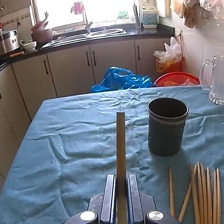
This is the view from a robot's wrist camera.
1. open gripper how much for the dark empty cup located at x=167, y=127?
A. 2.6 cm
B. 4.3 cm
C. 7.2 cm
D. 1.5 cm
C
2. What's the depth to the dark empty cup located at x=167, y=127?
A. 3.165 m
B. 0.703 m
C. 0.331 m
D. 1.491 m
C
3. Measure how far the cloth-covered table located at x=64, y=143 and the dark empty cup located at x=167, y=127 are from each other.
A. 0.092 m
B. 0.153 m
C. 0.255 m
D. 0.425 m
C
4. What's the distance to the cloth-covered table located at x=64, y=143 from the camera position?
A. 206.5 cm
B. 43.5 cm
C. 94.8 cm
B
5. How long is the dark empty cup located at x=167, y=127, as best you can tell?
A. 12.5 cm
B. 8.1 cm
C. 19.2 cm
A
